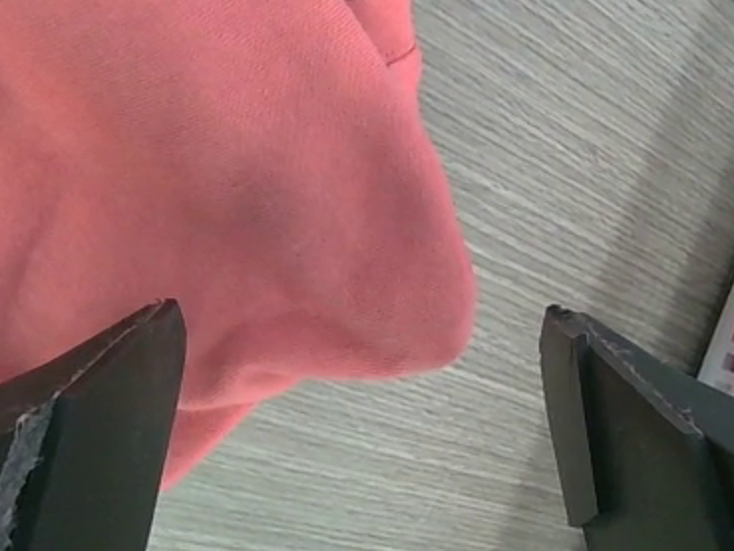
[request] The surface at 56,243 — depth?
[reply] I'd estimate 15.4cm.
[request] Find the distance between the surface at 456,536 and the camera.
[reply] The camera is 27.1cm from the surface at 456,536.
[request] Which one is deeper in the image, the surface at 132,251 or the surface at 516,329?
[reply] The surface at 516,329, it's more distant.
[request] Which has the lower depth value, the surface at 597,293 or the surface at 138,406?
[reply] The surface at 138,406 is in front.
